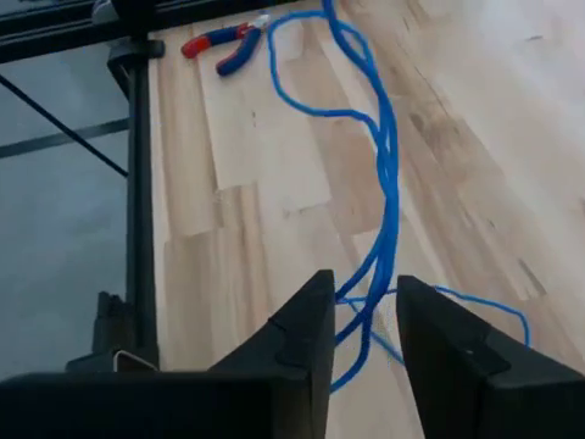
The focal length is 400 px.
<question>distance camera pixel (x=256, y=354)
(in mm)</question>
<answer>around 63 mm</answer>
<question>Between pixel (x=489, y=178) and pixel (x=139, y=266), how far is it (mm)?</question>
<answer>around 268 mm</answer>
<question>Camera-to-pixel (x=489, y=178) range (mm)?</question>
<answer>around 291 mm</answer>
